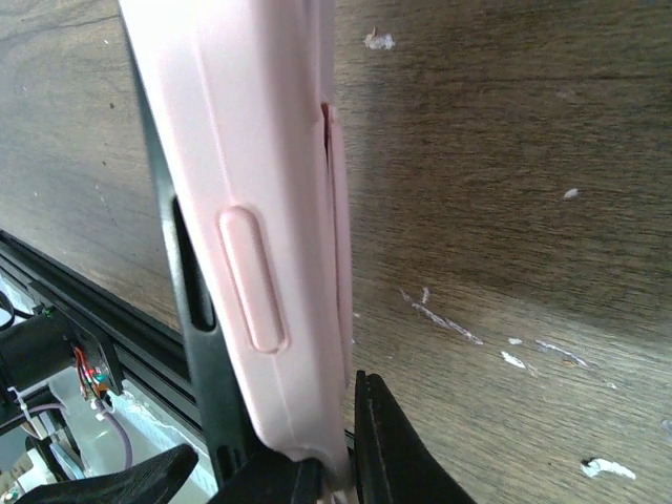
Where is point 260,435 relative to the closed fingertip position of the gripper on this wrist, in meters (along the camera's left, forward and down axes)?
(0.011, -0.041, -0.010)

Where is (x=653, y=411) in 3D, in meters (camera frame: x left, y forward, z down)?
(-0.078, 0.099, 0.039)

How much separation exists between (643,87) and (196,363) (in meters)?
0.093

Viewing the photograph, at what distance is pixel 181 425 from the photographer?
0.329 m

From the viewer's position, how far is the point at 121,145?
0.221m

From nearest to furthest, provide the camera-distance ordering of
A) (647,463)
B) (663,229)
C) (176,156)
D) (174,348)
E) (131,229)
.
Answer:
(176,156) < (663,229) < (647,463) < (131,229) < (174,348)

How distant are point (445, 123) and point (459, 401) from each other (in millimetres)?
90

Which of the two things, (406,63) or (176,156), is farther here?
(406,63)

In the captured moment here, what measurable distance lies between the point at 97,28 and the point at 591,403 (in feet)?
0.815

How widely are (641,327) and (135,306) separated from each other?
0.299 metres

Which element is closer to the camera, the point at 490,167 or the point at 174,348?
the point at 490,167

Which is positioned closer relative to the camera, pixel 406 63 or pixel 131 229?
pixel 406 63

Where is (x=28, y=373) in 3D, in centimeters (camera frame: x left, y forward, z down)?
(29.1, 38.7, 11.6)

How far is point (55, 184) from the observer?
313 mm

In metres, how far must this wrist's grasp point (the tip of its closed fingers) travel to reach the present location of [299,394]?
0.049

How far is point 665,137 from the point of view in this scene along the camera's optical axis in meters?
0.079

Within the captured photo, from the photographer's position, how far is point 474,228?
0.110 m

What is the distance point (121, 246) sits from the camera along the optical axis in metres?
0.274

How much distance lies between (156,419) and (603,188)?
39.0 centimetres

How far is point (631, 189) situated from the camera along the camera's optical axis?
8.5 cm

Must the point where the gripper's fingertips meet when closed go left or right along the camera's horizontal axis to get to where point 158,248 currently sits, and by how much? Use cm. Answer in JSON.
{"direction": "left", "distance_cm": 10.4}

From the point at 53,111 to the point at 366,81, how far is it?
24.8 cm

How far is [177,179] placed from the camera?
0.118ft

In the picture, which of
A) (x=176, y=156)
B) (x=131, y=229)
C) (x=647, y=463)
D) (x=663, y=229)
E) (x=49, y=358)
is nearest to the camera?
(x=176, y=156)

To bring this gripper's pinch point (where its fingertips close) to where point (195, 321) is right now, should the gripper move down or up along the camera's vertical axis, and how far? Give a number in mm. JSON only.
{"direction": "up", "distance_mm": 26}

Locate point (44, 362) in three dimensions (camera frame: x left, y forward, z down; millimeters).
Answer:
(283, 396, 108)

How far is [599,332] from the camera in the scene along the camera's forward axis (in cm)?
10.0
